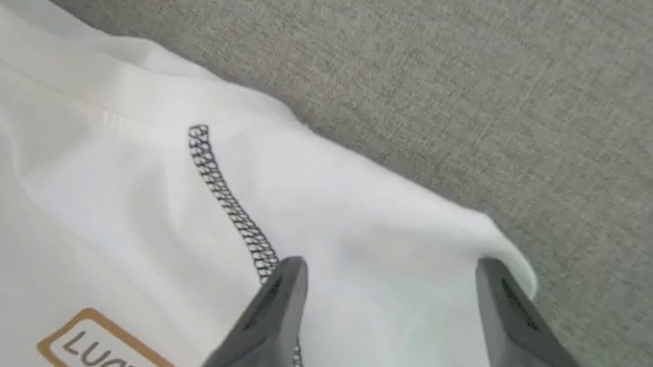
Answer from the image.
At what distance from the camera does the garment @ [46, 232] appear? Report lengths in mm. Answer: 173 mm
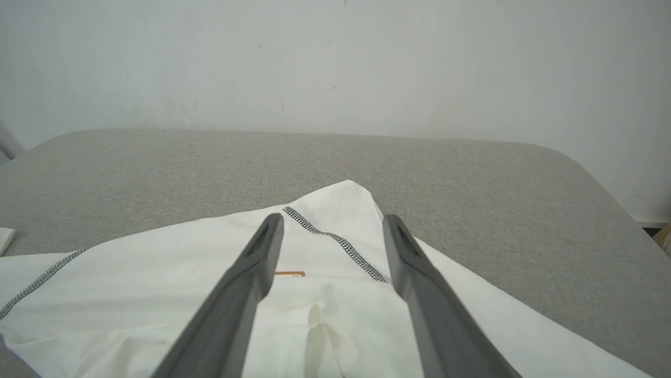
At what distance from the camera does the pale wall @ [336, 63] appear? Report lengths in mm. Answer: 533 mm
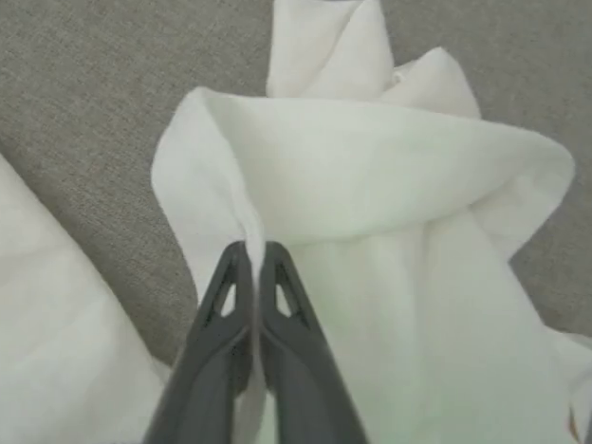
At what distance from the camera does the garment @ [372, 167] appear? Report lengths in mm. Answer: 150 mm
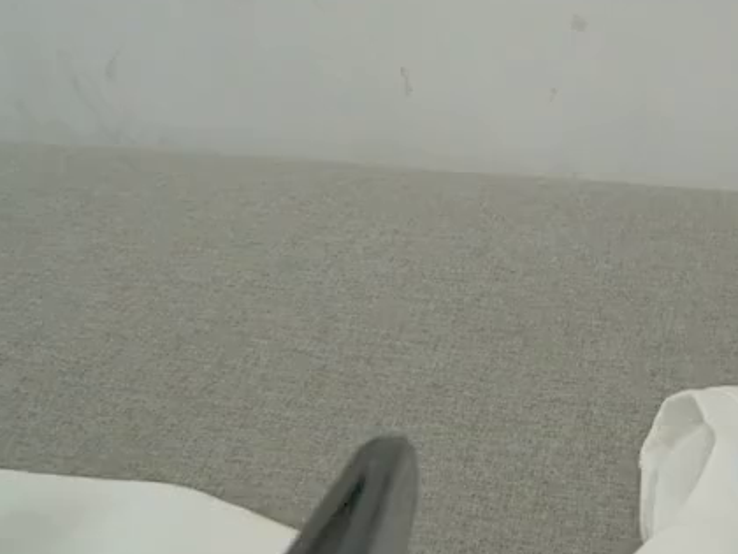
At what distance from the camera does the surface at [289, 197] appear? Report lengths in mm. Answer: 492 mm
